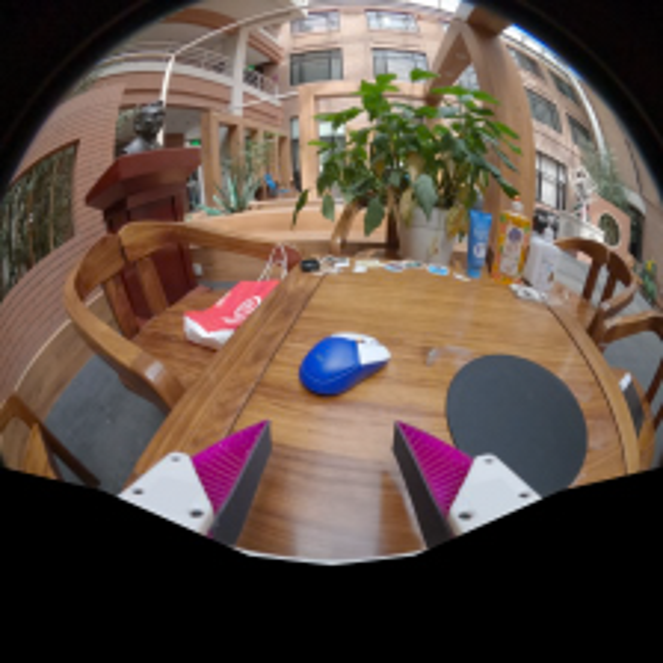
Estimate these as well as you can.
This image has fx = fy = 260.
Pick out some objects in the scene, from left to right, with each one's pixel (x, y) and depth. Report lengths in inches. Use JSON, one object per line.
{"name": "wooden pedestal", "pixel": [140, 187], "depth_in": 36.3}
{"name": "wooden chair", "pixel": [167, 350], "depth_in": 23.9}
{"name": "red and white bag", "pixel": [208, 327], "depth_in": 22.5}
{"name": "blue computer mouse", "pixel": [338, 362], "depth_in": 10.2}
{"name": "wooden chair", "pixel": [389, 247], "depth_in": 52.0}
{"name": "green potted plant", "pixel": [418, 173], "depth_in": 30.7}
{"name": "blue tube", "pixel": [480, 223], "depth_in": 18.6}
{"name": "orange bottle", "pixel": [513, 229], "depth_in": 17.4}

